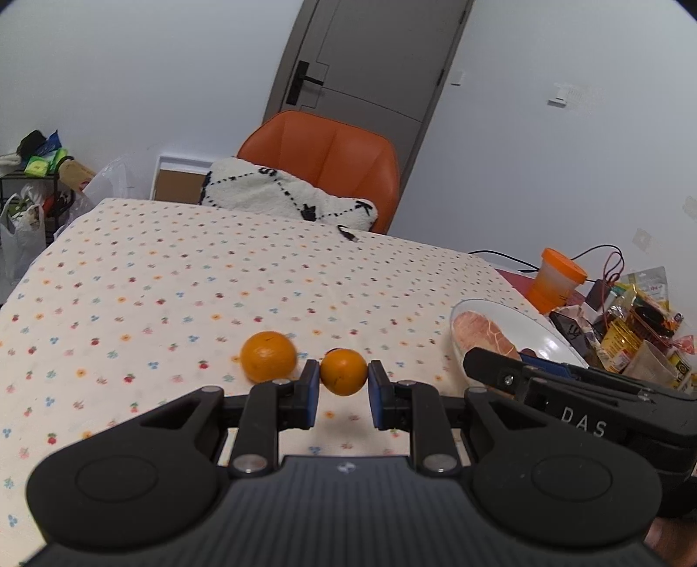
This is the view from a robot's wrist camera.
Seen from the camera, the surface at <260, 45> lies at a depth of 119.0 cm.
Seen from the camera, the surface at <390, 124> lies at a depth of 160.8 cm.
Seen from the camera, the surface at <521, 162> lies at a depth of 107.5 cm.
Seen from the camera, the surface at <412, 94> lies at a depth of 153.1 cm.
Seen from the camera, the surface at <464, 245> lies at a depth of 137.0 cm.
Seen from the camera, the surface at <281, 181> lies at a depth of 80.1 cm.
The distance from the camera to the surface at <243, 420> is 7.7 cm.
